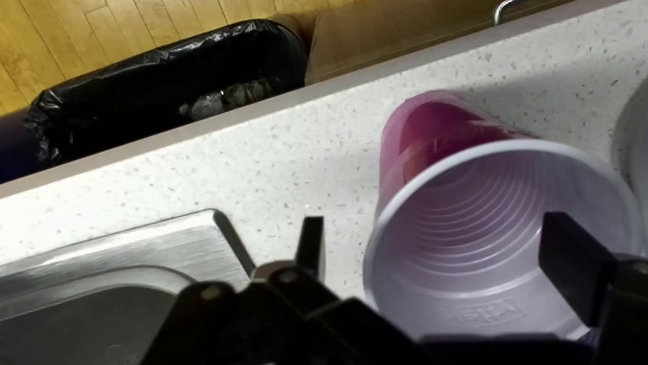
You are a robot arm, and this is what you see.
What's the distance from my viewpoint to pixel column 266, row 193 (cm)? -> 27.1 cm.
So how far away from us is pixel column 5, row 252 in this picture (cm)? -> 29.0 cm.
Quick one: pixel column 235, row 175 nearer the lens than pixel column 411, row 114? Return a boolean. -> False
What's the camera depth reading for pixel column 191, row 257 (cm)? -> 28.7 cm.
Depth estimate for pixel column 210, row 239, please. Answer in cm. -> 28.1 cm.
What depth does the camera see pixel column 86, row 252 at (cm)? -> 28.5 cm.
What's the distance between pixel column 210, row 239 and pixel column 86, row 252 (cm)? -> 7.5 cm.
